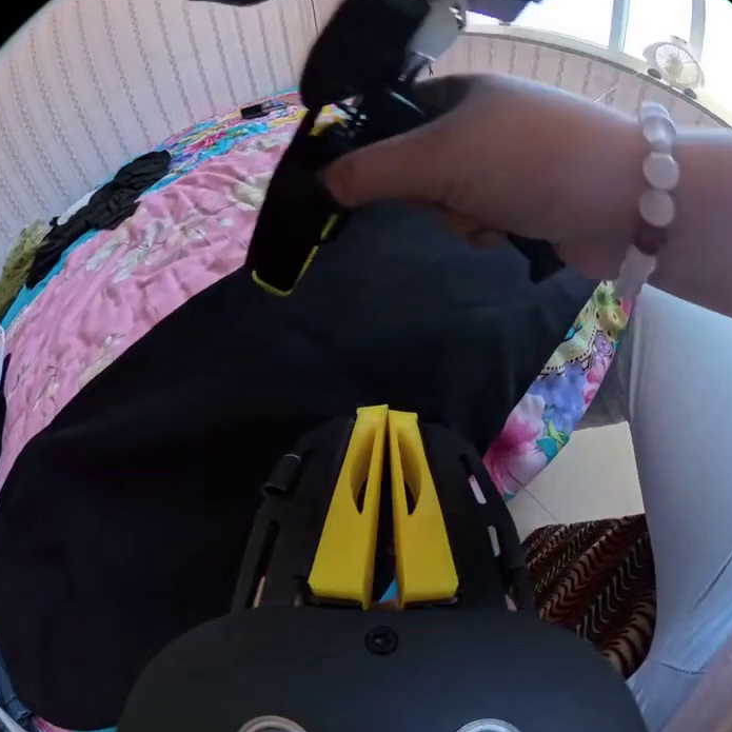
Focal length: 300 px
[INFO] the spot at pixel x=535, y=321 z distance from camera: 22.0 centimetres.
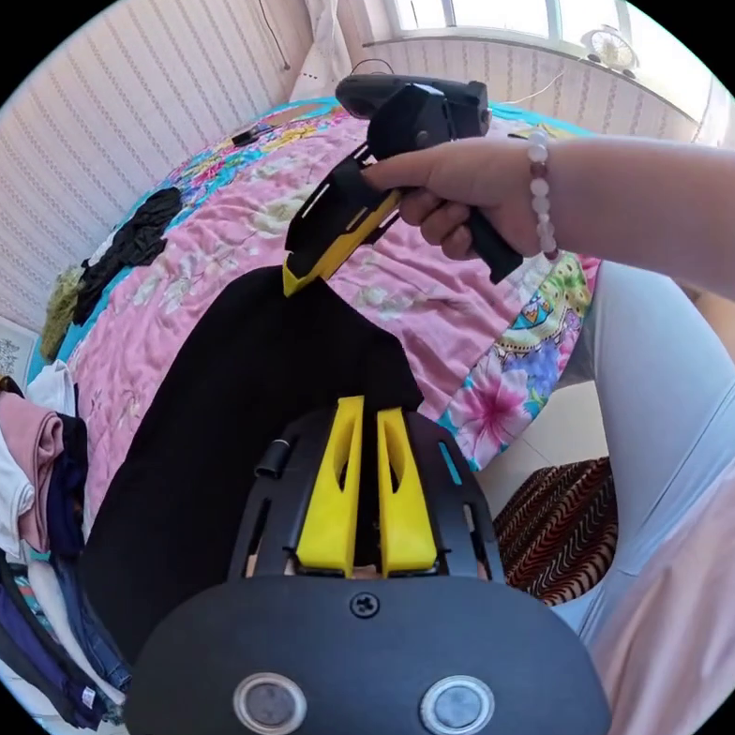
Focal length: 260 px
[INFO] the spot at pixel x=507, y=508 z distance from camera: 59.6 centimetres.
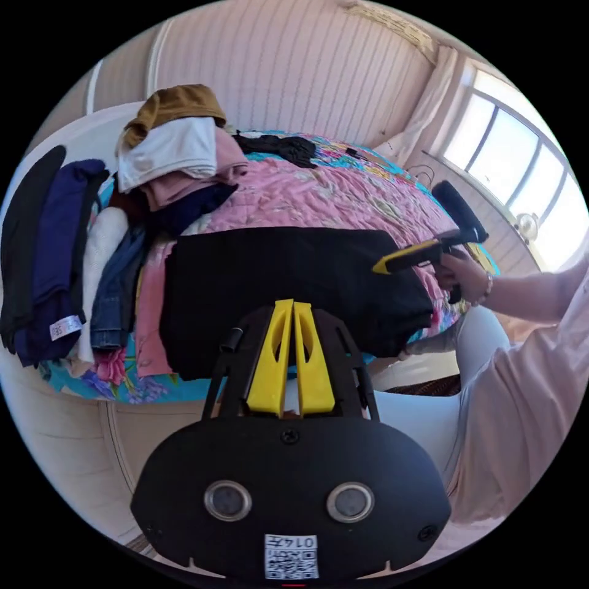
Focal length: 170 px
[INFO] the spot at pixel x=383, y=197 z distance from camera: 66.3 centimetres.
